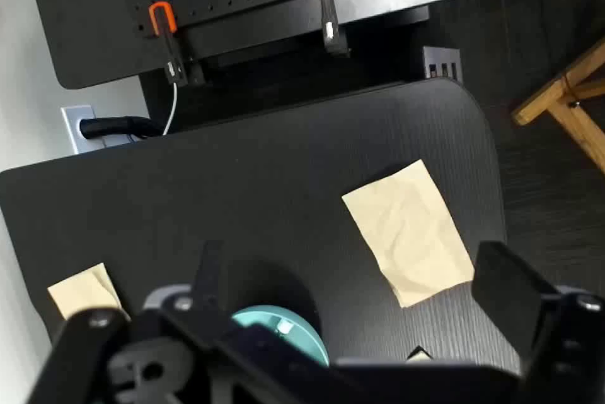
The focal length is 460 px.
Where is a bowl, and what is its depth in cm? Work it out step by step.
Pixel: (308, 339)
Endpoints: (245, 308), (325, 346)
Size in the image = sqrt((325 - 245)^2 + (346 - 308)^2) = 89 px
Real size ≈ 11.9 cm
Depth = focal length * real size / size in the image = 460 * 11.9 / 89 = 61.5 cm
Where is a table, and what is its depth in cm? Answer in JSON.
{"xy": [158, 197], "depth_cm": 64.3}
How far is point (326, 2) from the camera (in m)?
0.577
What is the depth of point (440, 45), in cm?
148.0
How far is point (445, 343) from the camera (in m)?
0.620
